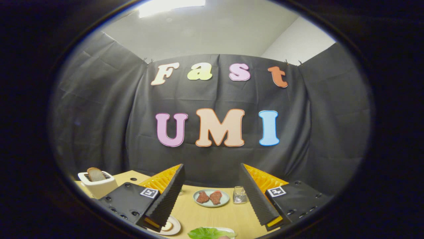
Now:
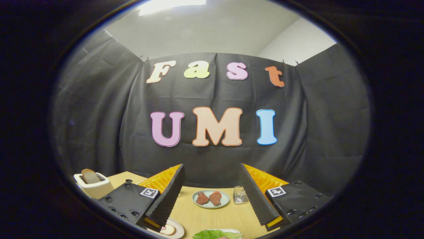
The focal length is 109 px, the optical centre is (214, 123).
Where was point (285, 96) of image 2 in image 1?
[288, 97]
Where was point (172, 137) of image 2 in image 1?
[176, 138]
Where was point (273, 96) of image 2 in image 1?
[276, 97]
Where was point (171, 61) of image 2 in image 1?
[174, 63]
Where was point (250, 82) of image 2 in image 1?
[253, 83]
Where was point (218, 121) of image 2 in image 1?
[221, 122]
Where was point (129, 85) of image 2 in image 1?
[134, 87]
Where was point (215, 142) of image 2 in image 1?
[218, 143]
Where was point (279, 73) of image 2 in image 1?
[282, 74]
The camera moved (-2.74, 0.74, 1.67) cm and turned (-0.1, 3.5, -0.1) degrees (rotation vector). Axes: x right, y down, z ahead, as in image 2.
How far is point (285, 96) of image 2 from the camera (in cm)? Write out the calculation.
In image 1: (288, 97)
Lens distortion: too large to triangulate
Estimated depth ≈ 74.4 cm
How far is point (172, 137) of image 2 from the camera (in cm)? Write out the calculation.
In image 1: (176, 138)
Lens distortion: small
Corrected for the turn = (176, 138) rotated by (0.1, -3.5, 0.1) degrees = (168, 138)
Parallax in x = 168 - 172 = -4 px, too small to triangulate
Estimated depth ≈ 73.8 cm
